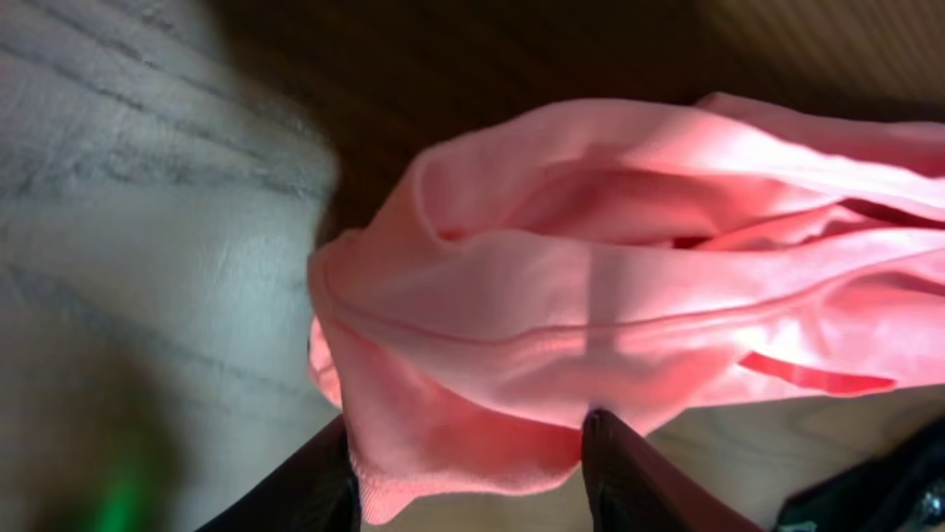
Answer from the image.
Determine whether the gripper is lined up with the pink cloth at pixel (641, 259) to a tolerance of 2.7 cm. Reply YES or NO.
NO

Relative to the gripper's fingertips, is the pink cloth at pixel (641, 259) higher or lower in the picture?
In the picture, the pink cloth at pixel (641, 259) appears higher than the gripper's fingertips.

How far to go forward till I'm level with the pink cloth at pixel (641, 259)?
The pink cloth at pixel (641, 259): 4.7 cm.

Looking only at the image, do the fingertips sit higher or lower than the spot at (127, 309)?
The fingertips are lower in the image.

